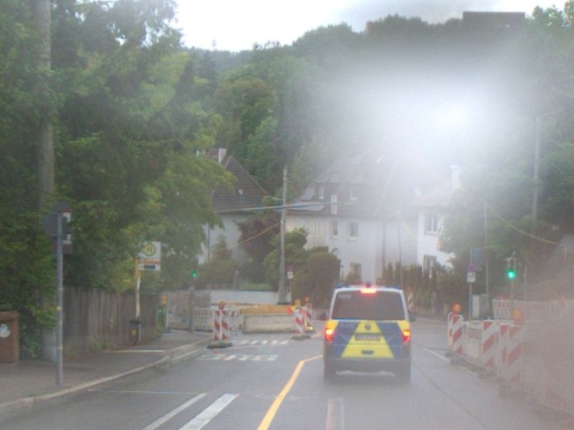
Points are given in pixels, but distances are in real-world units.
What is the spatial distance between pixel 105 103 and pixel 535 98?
174ft

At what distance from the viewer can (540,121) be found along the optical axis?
240 feet

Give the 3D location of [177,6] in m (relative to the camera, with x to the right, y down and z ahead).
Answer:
(-2.49, -4.53, 32.29)

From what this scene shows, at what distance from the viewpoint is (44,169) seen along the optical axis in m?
31.3

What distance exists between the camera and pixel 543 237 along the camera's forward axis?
79.3m

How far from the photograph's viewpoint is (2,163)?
31762mm

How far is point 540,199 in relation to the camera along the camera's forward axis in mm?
79113

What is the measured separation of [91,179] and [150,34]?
5892mm

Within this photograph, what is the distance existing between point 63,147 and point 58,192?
1238 mm

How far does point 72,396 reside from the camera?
76.5 feet

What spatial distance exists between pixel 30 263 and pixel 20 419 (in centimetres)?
1220

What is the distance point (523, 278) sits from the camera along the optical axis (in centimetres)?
7395

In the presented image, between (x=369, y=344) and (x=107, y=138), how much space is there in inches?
297

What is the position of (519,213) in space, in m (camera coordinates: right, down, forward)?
(12.09, -0.06, 72.82)

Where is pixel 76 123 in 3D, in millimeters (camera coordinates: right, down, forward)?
(-4970, -2054, 33175)

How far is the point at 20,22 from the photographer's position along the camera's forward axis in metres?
32.9

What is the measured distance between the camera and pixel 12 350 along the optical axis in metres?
30.3
